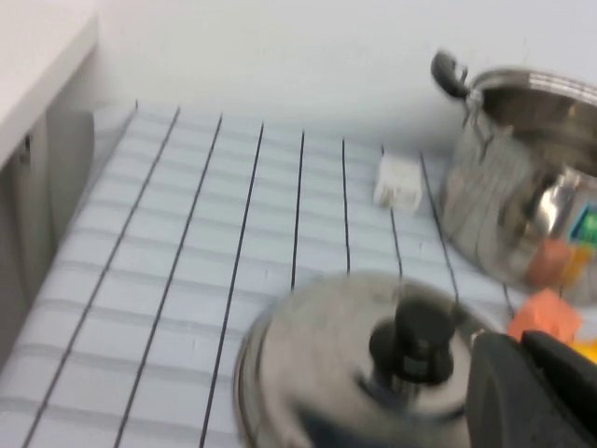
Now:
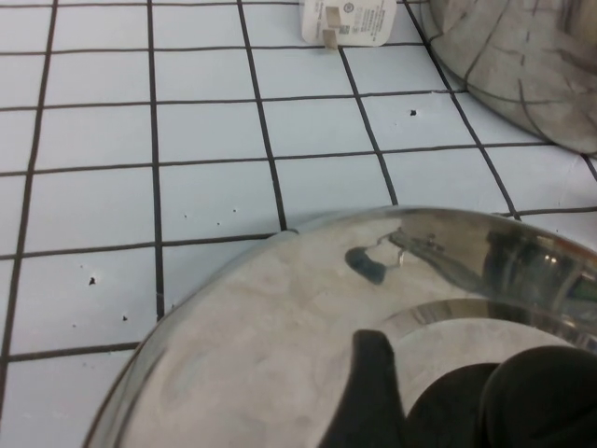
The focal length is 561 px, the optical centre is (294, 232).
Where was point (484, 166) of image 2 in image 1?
[448, 274]
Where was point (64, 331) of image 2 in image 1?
[255, 284]
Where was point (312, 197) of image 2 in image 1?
[363, 265]
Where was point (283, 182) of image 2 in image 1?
[351, 256]
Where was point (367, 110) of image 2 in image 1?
[398, 238]
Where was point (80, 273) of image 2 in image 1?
[262, 267]
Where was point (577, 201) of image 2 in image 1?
[490, 300]
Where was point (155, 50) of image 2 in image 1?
[301, 188]
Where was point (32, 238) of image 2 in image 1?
[243, 250]
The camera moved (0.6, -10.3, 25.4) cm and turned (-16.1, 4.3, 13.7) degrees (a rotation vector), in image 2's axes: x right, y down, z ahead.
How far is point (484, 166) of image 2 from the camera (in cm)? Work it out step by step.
Match in image 1: (448, 274)
Lens distortion: small
With the camera's turn undone = (448, 274) rotated by (16.1, -4.3, -13.7) degrees = (394, 83)
Parallax in x = 394 - 484 = -90 px
Pixels from centre = 394 - 294 = 100 px
Depth = (focal length * move right - pixels from centre * move ahead) / parallax = (561 * 0.6 - 100 * 25.4) / (-90) = (336.6 - 2540) / (-90) = -2203.4 / (-90) = 24.5 cm
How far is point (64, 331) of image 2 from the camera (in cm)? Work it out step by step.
Match in image 1: (255, 284)
Lens distortion: small
With the camera's turn undone = (255, 284) rotated by (16.1, -4.3, -13.7) degrees = (206, 139)
Parallax in y = 139 - 331 = -192 px
Pixels from centre = 139 - 232 = -93 px
Depth = (focal length * move down - pixels from centre * move ahead) / parallax = (561 * (-10.3) - (-93) * 25.4) / (-192) = (-5778.3 - (-2362.2)) / (-192) = -3416.1 / (-192) = 17.8 cm
